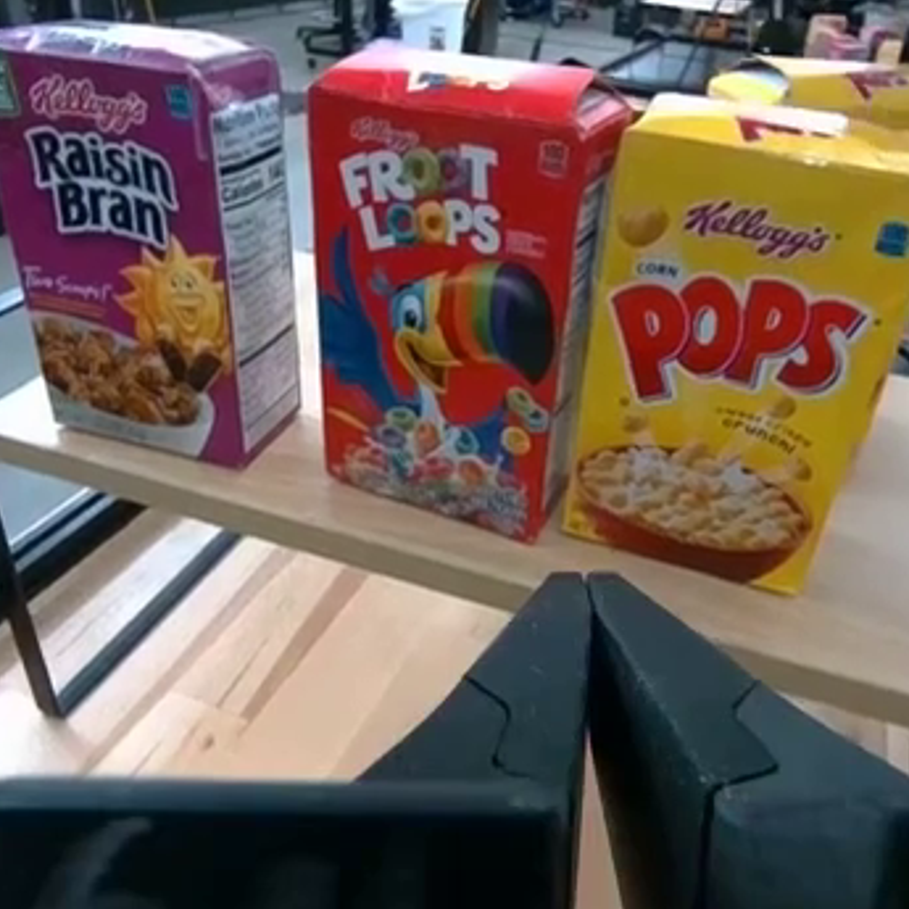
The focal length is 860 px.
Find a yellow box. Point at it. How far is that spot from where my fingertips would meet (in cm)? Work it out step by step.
Where the fingertips would meet: pixel (593, 614), depth ≈ 11.0 cm
Yellow box: pixel (768, 246), depth ≈ 20.0 cm
Forward = object depth − fingertip depth = 20.0 − 11.0 = 9.0 cm
Right of the fingertips ≈ 4.9 cm
Down from the fingertips ≈ -7.0 cm
Distance = √(forward² + right² + down²) = √(9.0² + 4.9² + (-7.0)²) = 12.4 cm
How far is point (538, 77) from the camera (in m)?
0.21
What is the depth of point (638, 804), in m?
0.08
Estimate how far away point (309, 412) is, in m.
0.31
